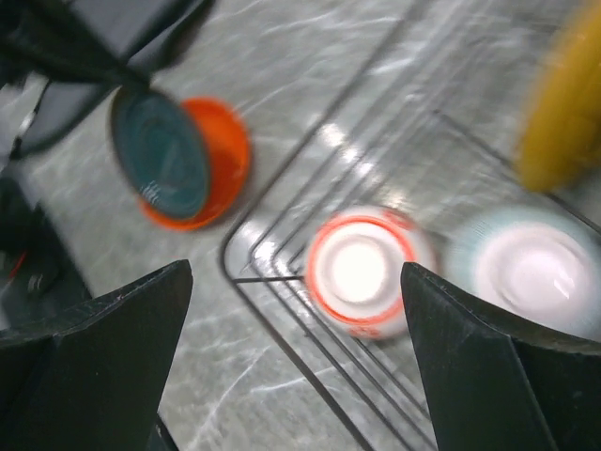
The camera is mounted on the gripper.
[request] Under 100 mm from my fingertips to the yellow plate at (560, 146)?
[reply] no
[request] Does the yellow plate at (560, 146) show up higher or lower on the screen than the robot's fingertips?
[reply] higher
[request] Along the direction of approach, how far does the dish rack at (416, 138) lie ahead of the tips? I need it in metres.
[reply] 0.202 m
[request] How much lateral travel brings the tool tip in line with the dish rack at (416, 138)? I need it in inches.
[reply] right 4.2 in
